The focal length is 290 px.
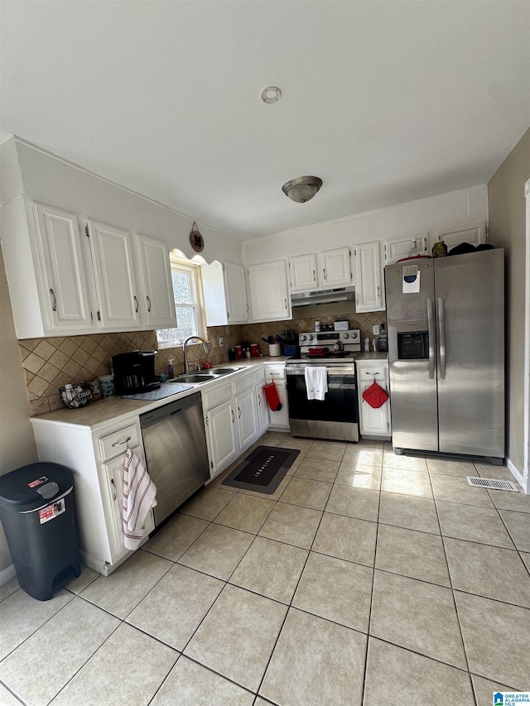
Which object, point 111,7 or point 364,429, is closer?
point 111,7

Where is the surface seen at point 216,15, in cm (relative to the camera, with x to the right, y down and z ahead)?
(-18, -122, 106)

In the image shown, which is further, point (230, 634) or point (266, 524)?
point (266, 524)

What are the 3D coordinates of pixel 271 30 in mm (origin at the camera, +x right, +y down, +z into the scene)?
(24, -1246, 1132)

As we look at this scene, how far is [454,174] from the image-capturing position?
2467 mm

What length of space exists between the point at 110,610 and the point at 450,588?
1702 millimetres

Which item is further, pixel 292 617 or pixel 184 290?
pixel 184 290

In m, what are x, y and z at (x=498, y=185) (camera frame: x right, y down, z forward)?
(1.95, -1.40, 2.46)

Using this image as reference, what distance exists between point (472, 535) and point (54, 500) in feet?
7.76

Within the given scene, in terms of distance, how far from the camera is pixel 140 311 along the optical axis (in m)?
2.34

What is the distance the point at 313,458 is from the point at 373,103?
272cm

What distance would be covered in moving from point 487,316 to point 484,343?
0.73 feet

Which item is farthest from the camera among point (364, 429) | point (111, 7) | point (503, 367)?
point (364, 429)

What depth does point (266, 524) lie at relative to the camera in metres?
2.01

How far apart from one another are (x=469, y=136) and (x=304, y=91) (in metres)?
1.26

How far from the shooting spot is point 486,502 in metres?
2.04

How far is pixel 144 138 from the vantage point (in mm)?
1703

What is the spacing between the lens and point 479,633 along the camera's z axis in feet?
4.07

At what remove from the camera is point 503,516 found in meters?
1.90

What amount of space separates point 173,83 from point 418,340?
2463mm

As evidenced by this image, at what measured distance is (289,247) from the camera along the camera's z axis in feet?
11.9

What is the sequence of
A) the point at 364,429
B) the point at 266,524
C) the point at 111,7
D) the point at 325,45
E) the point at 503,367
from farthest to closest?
1. the point at 364,429
2. the point at 503,367
3. the point at 266,524
4. the point at 325,45
5. the point at 111,7

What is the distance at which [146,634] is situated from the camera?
1.35 m
